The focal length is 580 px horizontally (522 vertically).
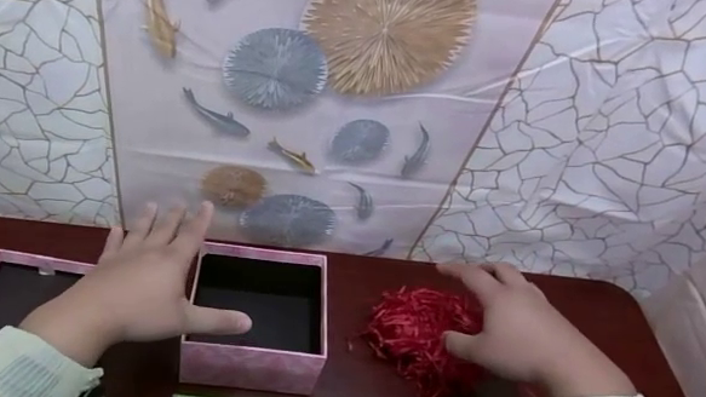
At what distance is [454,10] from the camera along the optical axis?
0.529 m

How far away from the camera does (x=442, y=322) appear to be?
26.75 inches

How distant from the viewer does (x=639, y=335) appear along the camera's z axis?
86.8 cm

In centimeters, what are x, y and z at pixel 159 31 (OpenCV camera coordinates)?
(-17.6, -16.8, 51.9)

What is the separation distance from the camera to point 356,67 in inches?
22.21

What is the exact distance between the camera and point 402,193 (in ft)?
2.357

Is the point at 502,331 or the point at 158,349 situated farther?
the point at 158,349

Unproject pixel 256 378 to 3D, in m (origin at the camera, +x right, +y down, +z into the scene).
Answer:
(-0.102, 0.211, 0.605)

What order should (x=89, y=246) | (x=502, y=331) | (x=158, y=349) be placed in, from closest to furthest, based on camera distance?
(x=502, y=331) < (x=158, y=349) < (x=89, y=246)

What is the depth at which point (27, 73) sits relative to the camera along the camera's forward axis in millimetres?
544

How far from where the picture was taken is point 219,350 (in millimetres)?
563

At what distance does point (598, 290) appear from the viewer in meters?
0.955

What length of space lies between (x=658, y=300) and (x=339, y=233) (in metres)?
0.444

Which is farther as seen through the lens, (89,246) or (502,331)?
(89,246)

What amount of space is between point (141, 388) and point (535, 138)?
51.7 centimetres

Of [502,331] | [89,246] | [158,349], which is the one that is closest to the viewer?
[502,331]

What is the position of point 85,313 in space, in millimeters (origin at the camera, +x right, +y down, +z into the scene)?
(-203, 97, 422)

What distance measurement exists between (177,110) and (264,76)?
0.340 ft

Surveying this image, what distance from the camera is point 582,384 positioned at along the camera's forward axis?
49.0 centimetres

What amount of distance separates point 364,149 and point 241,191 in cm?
16.0

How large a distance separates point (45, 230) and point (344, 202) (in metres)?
0.392

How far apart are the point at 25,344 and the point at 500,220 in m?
0.559
